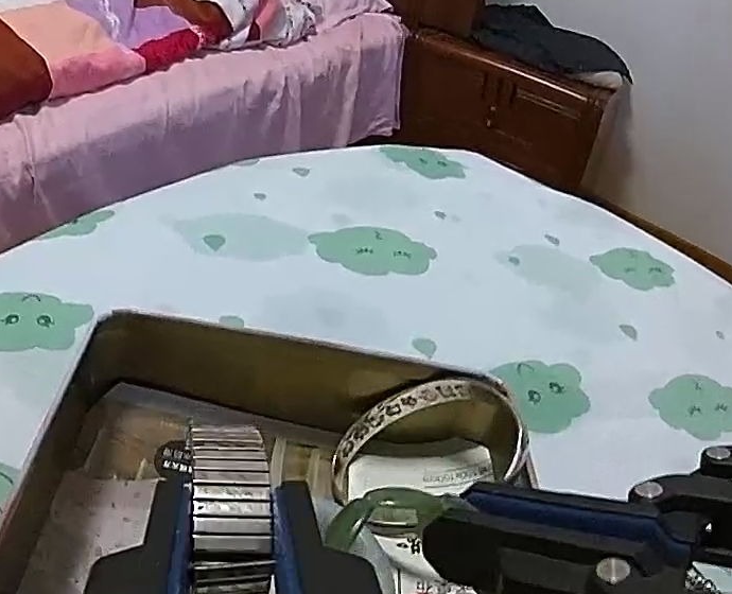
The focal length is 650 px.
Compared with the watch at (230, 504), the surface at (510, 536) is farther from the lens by 2 centimetres.
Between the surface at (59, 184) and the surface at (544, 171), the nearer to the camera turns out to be the surface at (59, 184).
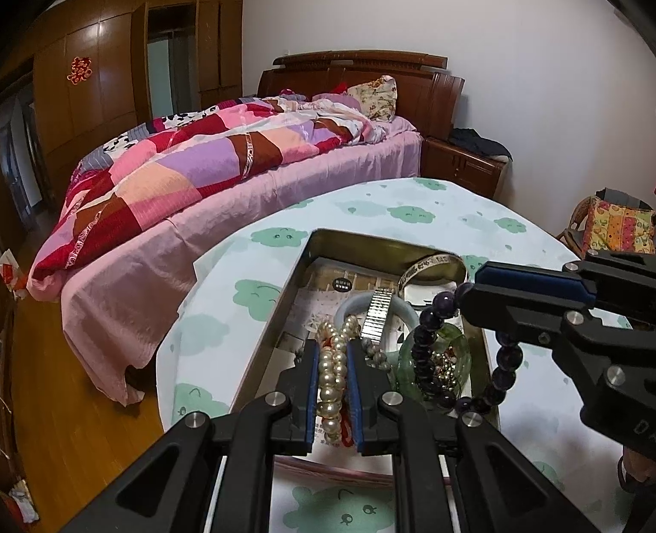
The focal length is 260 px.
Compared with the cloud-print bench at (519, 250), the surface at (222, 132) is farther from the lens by 62 centimetres.
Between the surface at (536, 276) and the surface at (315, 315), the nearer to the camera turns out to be the surface at (536, 276).
